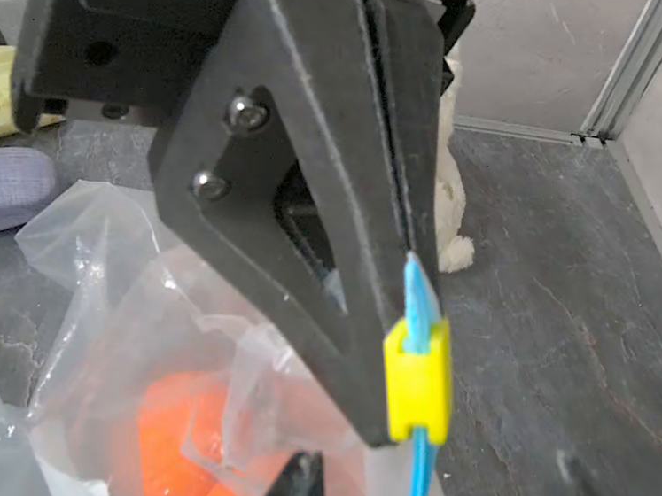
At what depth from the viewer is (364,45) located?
0.382ft

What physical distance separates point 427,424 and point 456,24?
0.107m

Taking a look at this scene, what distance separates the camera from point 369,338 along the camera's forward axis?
0.107 meters

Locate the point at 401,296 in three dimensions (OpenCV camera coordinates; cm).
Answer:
(1.3, 0.7, 10.6)

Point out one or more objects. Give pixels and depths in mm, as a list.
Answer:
- yellow slider (416, 377): 91 mm

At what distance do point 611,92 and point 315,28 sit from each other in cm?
66.9

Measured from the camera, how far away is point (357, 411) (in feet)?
0.366

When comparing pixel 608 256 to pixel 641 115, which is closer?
pixel 608 256

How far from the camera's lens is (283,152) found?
13.2 cm

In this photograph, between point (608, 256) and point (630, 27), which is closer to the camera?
point (608, 256)

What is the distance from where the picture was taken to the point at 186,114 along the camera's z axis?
136 mm

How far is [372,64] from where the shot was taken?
0.116 m

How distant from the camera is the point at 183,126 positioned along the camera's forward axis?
0.138 metres

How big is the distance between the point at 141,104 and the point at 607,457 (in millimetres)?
419

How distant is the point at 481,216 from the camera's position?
1.844 ft

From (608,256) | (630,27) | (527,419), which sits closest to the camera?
(527,419)

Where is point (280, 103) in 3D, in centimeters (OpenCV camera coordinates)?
(-0.9, -2.6, 11.3)

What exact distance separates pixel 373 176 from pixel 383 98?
0.69 inches
